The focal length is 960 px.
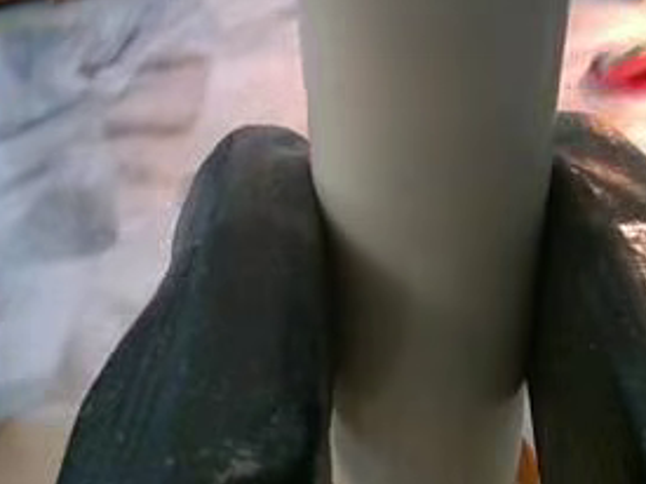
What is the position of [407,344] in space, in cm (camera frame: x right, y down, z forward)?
(0.7, 0.9, 8.6)

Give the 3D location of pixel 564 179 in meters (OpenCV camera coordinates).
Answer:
(0.021, -0.006, 0.084)

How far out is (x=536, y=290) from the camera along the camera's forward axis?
0.087 metres

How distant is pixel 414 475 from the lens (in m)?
0.099

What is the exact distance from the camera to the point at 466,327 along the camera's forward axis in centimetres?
8.4

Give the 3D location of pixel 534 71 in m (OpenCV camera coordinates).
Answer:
(0.016, -0.013, 0.071)

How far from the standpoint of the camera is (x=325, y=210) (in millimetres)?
81

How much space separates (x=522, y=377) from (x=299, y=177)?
3.0cm

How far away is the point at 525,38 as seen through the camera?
0.069 m

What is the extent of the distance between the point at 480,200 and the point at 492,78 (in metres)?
0.011

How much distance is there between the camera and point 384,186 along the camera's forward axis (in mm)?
76

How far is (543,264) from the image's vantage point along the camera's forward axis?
0.085 metres

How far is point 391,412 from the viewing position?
0.303 feet

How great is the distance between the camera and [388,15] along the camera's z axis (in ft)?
0.217
